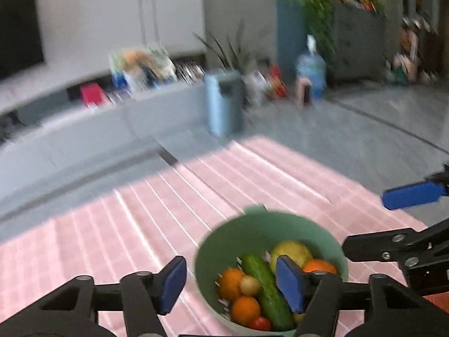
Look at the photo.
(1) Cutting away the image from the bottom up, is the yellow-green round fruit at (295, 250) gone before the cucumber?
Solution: no
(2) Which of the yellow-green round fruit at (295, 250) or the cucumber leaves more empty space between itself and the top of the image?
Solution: the cucumber
